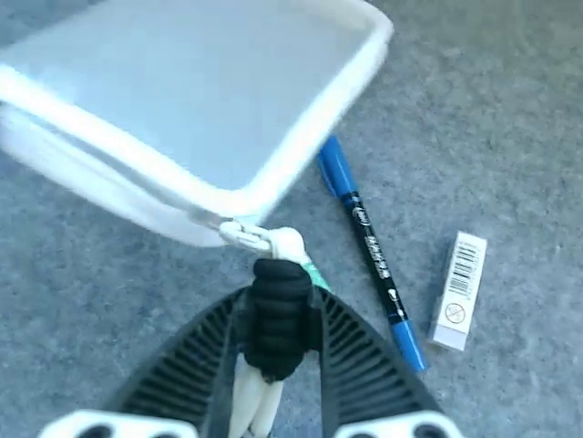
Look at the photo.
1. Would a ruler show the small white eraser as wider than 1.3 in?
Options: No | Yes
No
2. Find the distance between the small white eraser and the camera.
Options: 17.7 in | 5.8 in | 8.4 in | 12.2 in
8.4 in
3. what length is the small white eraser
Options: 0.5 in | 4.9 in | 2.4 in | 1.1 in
2.4 in
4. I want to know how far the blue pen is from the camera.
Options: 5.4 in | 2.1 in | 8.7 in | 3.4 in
8.7 in
